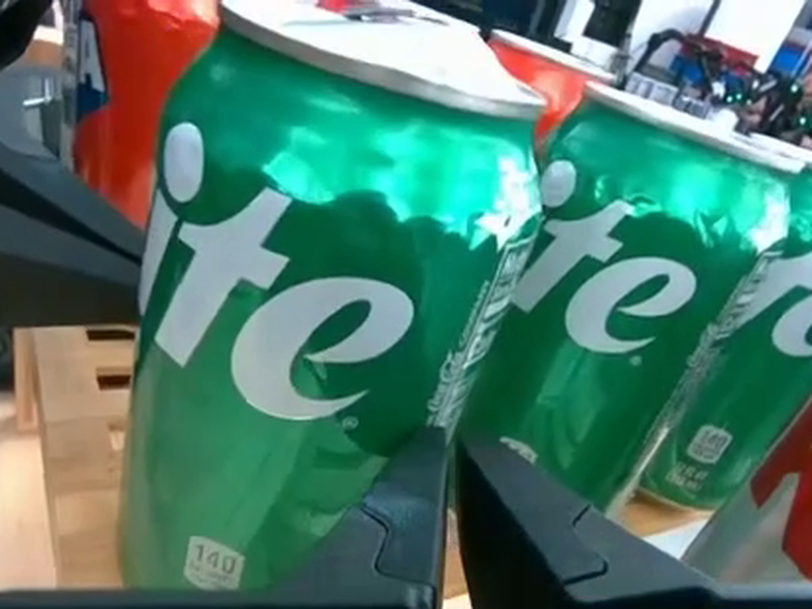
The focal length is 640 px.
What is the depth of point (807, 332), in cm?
18.5
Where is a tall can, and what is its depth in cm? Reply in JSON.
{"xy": [345, 217], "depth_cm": 8.3}
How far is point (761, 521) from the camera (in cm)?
11.6
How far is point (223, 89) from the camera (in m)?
0.085
